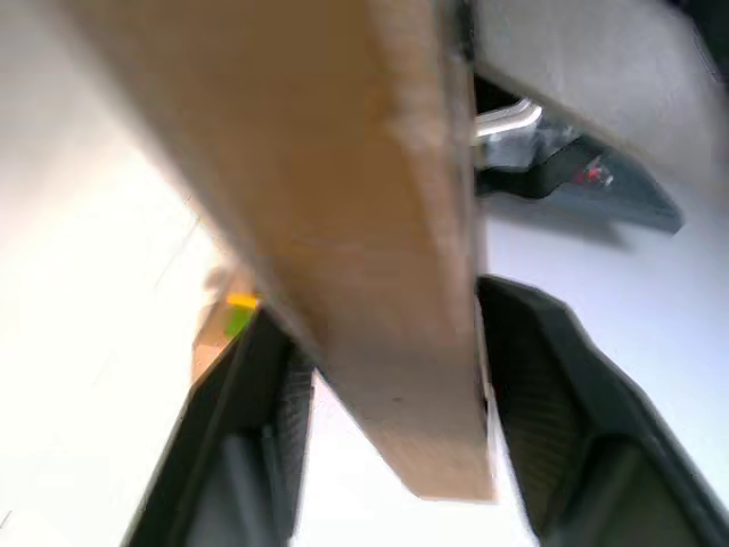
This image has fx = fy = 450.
depth at the spot at (383, 376)	7 cm
spatial distance the spot at (522, 474) to the spot at (347, 243)	5 cm
depth of the spot at (347, 243)	6 cm
